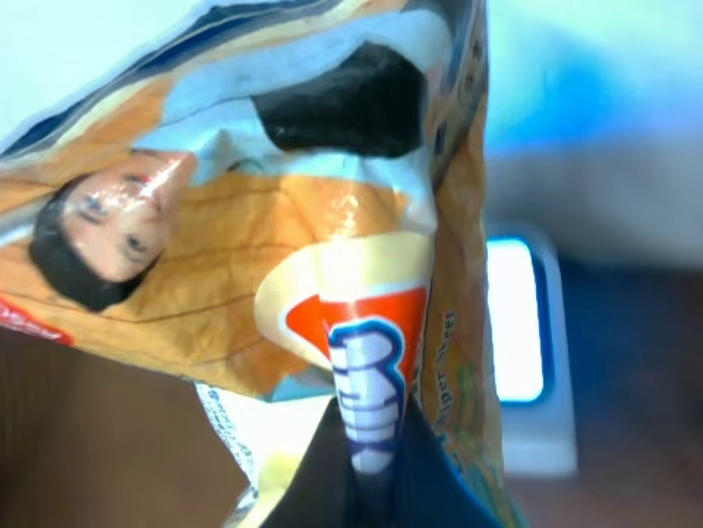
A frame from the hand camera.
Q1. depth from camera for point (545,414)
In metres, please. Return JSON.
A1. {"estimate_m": 0.256}

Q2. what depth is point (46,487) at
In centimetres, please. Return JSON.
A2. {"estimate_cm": 40.2}

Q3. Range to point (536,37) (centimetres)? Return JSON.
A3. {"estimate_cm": 28.5}

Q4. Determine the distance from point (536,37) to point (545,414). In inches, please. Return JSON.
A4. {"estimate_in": 8.7}

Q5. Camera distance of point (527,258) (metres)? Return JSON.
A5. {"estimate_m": 0.261}

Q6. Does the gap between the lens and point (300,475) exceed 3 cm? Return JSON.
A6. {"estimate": true}

